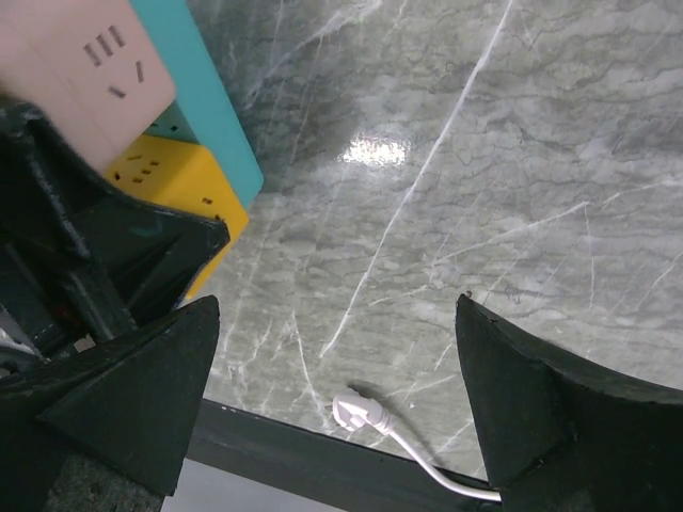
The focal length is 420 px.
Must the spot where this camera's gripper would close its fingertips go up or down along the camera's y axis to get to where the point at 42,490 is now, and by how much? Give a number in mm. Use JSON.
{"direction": "down", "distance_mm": 21}

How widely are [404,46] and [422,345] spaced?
19.7 centimetres

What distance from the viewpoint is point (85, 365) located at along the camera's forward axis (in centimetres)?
8.6

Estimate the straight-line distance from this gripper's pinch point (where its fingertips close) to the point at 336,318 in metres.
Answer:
0.172

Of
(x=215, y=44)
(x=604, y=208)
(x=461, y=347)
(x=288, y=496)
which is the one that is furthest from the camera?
(x=288, y=496)

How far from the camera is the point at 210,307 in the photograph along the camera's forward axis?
0.144 m

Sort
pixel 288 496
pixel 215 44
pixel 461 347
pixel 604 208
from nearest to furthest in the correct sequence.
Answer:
pixel 461 347 < pixel 604 208 < pixel 215 44 < pixel 288 496

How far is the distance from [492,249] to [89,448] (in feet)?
0.727

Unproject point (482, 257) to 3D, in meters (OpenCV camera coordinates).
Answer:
(0.081, 0.002, 0.254)

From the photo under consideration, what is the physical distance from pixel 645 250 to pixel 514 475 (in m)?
0.184

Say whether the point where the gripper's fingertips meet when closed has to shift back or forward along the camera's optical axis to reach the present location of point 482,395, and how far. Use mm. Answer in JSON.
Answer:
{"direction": "back", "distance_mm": 32}

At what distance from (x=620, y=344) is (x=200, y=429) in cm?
41.8

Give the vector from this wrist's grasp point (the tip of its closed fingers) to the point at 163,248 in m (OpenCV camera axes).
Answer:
(-0.076, -0.021, 0.034)

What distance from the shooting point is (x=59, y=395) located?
7.0cm

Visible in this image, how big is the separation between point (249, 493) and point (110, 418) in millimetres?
502

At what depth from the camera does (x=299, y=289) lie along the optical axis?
0.316 meters

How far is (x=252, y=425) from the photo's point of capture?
0.431 meters

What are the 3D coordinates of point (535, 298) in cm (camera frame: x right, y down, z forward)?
(11.4, 2.7, 25.7)

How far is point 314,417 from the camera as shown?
1.287ft

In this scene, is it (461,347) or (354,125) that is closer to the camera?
(461,347)

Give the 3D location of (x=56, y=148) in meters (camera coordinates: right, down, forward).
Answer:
(-0.087, -0.031, 0.123)

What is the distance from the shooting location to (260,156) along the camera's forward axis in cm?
26.8

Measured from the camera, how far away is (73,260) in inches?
5.45

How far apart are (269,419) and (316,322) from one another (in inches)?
6.08

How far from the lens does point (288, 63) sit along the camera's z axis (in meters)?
0.232

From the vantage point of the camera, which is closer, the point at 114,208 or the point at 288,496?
the point at 114,208

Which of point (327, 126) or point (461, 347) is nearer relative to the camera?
point (461, 347)
